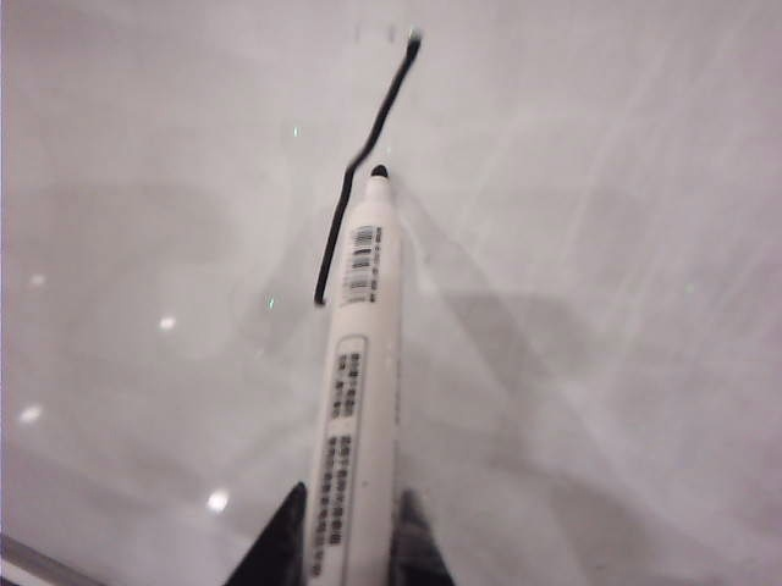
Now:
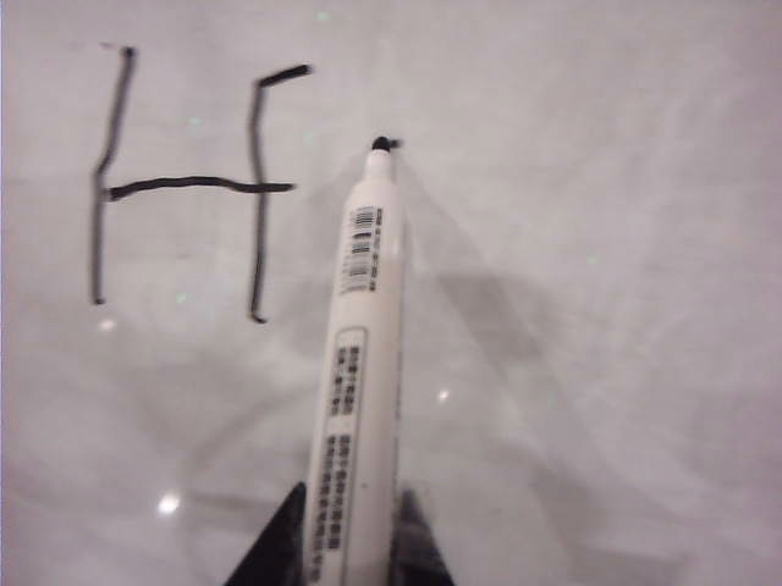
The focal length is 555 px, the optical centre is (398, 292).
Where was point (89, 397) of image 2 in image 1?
[293, 402]
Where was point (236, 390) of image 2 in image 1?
[464, 405]
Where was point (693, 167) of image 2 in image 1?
out of view
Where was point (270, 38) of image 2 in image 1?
[601, 20]
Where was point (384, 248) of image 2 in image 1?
moved
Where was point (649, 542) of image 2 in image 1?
out of view
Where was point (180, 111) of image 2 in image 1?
[469, 102]
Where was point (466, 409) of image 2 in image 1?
[751, 446]
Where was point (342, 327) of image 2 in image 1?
moved
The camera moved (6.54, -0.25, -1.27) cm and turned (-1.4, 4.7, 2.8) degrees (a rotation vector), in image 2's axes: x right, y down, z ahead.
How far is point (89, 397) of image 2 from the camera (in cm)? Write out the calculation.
Match in image 1: (293, 402)
Lens distortion: small
With the camera's turn undone = (293, 402) rotated by (1.4, -4.7, -2.8) degrees = (251, 396)
Shift in x = 251 - 89 = 162 px
Pixels from centre = 251 - 398 = -147 px
Depth = (focal length * move right - pixels from centre * move ahead) / shift = (555 * 6.54 - (-147) * (-1.27)) / 162 = (3629.7 - 186.69) / 162 = 3443.01 / 162 = 21.3 cm
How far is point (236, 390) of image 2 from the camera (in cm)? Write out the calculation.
Match in image 1: (464, 405)
Lens distortion: small
With the camera's turn undone = (464, 405) rotated by (1.4, -4.7, -2.8) degrees = (423, 388)
Shift in x = 423 - 236 = 187 px
Pixels from centre = 423 - 398 = 25 px
Depth = (focal length * move right - pixels from centre * move ahead) / shift = (555 * 6.54 - 25 * (-1.27)) / 187 = (3629.7 - (-31.75)) / 187 = 3661.45 / 187 = 19.6 cm
